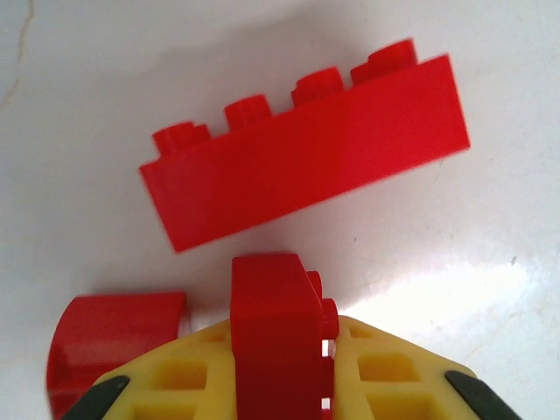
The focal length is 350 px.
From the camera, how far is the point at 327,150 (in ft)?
0.227

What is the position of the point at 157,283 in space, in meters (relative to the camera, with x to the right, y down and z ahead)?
(-0.037, 0.023, 0.105)

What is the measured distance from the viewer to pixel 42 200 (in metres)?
0.098

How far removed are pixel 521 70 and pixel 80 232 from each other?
135mm

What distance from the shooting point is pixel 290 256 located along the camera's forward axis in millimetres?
101

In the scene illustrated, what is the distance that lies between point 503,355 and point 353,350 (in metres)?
0.077

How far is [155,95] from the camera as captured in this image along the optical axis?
93mm

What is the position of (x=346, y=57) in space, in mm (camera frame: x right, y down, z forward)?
(18, -41, 93)

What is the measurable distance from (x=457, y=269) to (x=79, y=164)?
0.118m

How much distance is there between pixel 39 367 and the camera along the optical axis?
0.109 meters

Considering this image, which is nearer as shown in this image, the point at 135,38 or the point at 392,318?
the point at 135,38

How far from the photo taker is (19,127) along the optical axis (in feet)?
0.306

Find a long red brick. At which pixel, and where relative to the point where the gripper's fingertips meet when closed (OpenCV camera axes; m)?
(306, 162), offset (0.004, -0.044, -0.024)

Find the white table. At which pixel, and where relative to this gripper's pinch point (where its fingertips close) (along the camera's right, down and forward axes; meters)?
[79,79], offset (-0.056, -0.070, -0.002)

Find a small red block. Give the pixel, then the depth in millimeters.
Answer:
(273, 324), 71 millimeters

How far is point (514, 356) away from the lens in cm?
11.6

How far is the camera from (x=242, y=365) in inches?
2.76

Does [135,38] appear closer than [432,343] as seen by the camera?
Yes

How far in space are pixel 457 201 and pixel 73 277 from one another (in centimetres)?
11.8

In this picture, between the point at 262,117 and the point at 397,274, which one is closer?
the point at 262,117
